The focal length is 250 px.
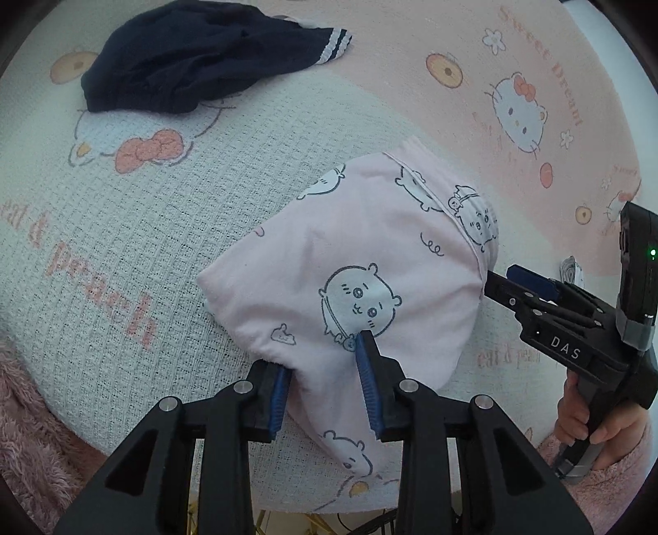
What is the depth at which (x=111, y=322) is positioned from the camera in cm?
8.7

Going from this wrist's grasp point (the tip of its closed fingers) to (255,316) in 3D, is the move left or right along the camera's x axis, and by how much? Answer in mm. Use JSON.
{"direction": "left", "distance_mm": 26}

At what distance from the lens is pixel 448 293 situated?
0.414ft

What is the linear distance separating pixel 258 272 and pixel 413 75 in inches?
13.10

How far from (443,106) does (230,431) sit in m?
0.385

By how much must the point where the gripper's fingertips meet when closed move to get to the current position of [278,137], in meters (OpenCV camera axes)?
(-0.031, -0.126, 0.019)

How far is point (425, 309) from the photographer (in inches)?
4.85

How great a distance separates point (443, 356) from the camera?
12.7cm

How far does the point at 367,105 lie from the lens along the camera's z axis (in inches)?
7.85

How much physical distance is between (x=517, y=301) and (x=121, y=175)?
25.8 centimetres

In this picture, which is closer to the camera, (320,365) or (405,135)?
(320,365)

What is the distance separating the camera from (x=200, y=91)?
4.51 inches

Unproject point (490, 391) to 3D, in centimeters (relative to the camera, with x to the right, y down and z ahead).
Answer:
(14.2, 10.1, 16.7)

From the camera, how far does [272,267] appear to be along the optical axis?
0.099 m

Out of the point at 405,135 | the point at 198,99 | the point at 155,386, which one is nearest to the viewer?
the point at 155,386

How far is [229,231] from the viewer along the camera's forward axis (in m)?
0.122

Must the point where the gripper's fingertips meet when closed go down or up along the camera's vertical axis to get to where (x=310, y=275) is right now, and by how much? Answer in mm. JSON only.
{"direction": "up", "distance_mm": 34}

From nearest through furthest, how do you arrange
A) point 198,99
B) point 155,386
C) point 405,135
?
point 155,386, point 198,99, point 405,135

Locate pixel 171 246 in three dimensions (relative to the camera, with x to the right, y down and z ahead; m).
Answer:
(-0.075, -0.014, 0.108)

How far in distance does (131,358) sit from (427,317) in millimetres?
148

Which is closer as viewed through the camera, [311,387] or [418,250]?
[311,387]

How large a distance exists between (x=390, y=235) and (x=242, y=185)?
84mm

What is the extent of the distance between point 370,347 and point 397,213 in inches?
2.73

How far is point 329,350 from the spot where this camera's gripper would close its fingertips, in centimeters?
2.6

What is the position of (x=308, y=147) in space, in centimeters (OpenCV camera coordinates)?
(-1.1, -8.6, 15.6)

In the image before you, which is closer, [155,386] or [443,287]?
[155,386]

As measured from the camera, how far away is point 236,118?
0.461 ft
